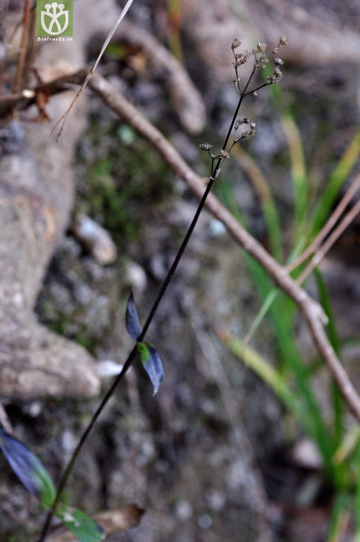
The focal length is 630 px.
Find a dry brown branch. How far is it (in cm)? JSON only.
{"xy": [173, 77], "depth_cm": 31.7}
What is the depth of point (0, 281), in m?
0.215
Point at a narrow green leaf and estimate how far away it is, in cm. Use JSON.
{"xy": [336, 348], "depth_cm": 25.9}
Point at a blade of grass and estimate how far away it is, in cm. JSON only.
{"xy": [287, 346], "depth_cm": 28.1}
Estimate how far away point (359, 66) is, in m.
0.409
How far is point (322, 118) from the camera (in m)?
0.378
